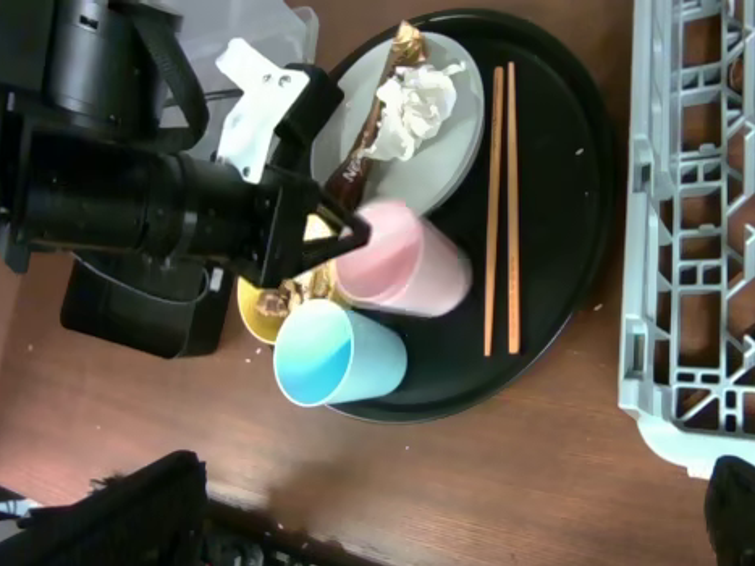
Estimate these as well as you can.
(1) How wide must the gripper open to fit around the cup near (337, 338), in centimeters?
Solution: 9.8 cm.
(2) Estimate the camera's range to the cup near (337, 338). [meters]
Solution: 0.414 m.
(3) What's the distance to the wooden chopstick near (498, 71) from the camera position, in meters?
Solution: 0.440 m.
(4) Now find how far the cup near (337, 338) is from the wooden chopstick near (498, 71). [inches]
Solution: 10.2 in.
